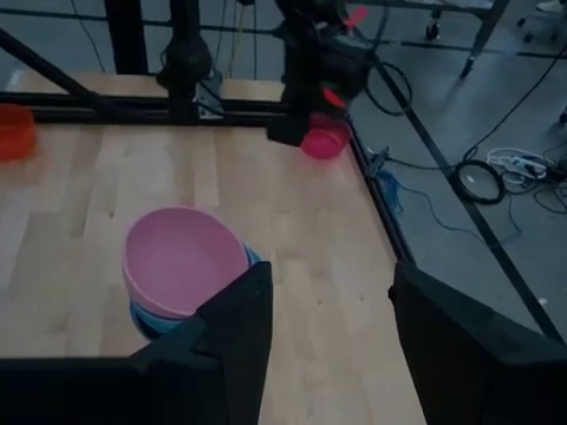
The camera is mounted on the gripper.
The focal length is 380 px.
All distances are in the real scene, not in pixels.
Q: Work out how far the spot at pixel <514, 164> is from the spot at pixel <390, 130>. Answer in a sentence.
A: The vector from the spot at pixel <514, 164> to the spot at pixel <390, 130> has a length of 0.73 m.
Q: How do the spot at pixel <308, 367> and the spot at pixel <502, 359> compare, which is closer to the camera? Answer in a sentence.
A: In this photo, of the spot at pixel <308, 367> and the spot at pixel <502, 359>, the one closer to the camera is the spot at pixel <502, 359>.
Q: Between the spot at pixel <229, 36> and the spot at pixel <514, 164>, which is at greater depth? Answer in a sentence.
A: Comparing how far the spot at pixel <229, 36> and the spot at pixel <514, 164> are from the camera, the farther is the spot at pixel <229, 36>.
